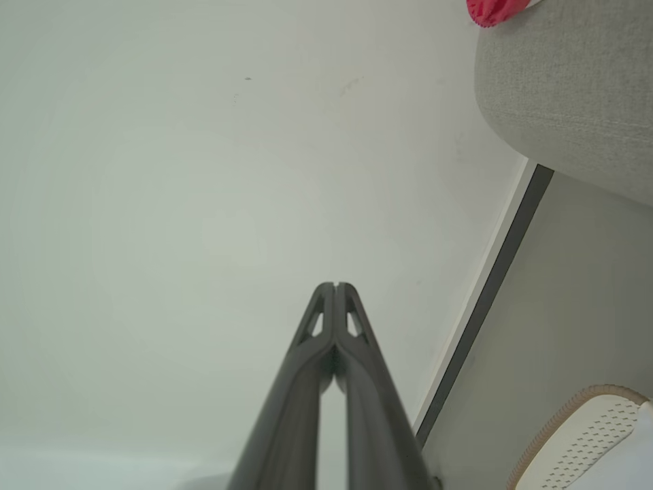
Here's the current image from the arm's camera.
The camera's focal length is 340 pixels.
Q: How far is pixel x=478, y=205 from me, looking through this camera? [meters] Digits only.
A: 0.672
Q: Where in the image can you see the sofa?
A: x=639, y=101
